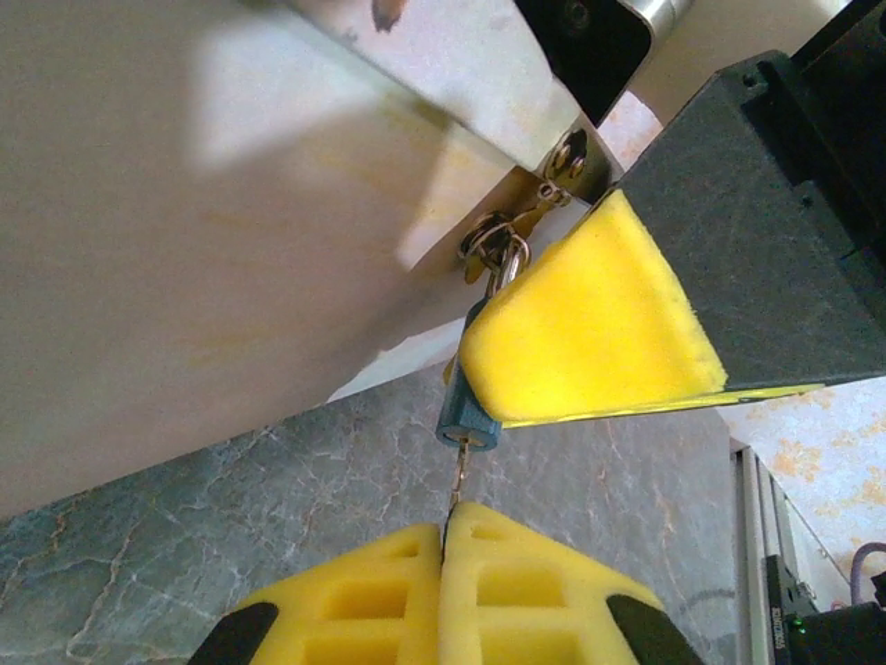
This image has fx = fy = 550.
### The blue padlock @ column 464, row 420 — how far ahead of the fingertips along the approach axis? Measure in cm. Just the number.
1.1

